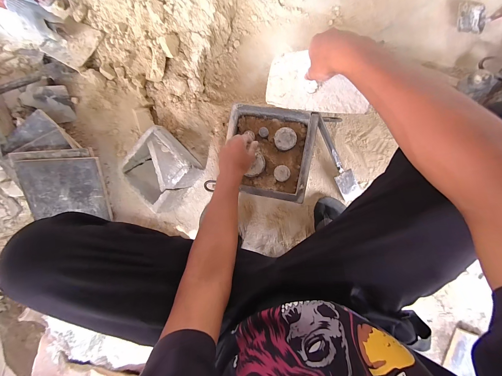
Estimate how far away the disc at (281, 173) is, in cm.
59.6
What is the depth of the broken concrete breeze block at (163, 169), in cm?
71.5
